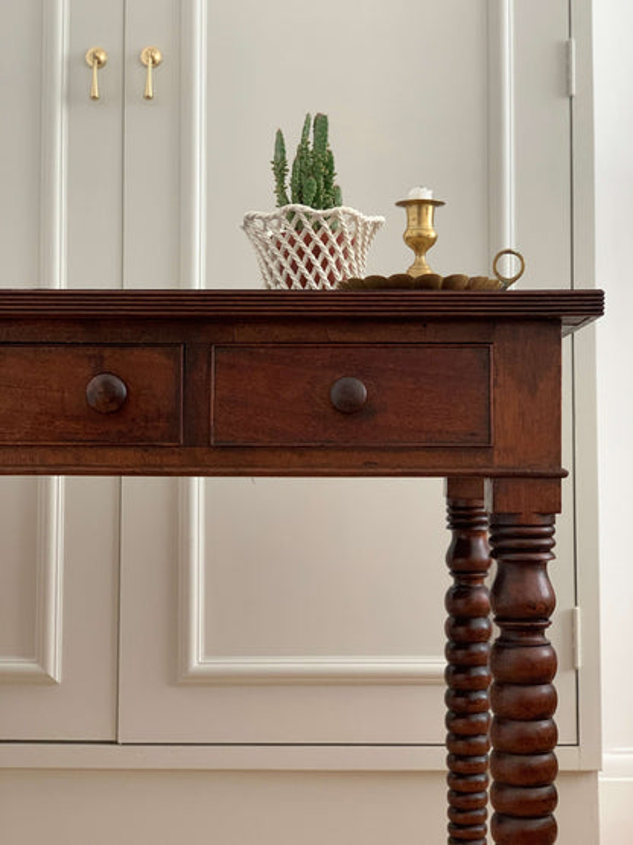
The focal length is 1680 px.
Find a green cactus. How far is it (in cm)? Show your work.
Location: (308, 168)
Edge pixels: (308, 114), (311, 207)
Span in pixels = √((311 - 308)² + (207 - 114)²) = 93 px
Actual span ≈ 11.2 cm
Distance = focal length · actual span / span in pixels = 1680 · 11.2 / 93 = 202.3 cm
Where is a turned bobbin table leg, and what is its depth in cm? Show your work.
Location: (524, 672)
Edge pixels: (524, 492), (524, 842)
Span in pixels = 842 - 492 = 350 px
Actual span ≈ 35.4 cm
Distance = focal length · actual span / span in pixels = 1680 · 35.4 / 350 = 169.9 cm
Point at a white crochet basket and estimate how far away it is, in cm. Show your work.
Location: (311, 245)
Edge pixels: (254, 247), (370, 242)
Span in pixels = √((370 - 254)² + (247 - 242)²) = 116 px
Actual span ≈ 13.3 cm
Distance = focal length · actual span / span in pixels = 1680 · 13.3 / 116 = 192.6 cm
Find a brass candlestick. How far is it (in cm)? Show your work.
Location: (420, 232)
Edge pixels: (419, 274), (420, 200)
Span in pixels = √((420 - 419)² + (274 - 200)²) = 74 px
Actual span ≈ 8.8 cm
Distance = focal length · actual span / span in pixels = 1680 · 8.8 / 74 = 199.8 cm
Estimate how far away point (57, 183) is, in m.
2.464
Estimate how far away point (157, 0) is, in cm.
246.7
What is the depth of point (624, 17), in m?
2.668
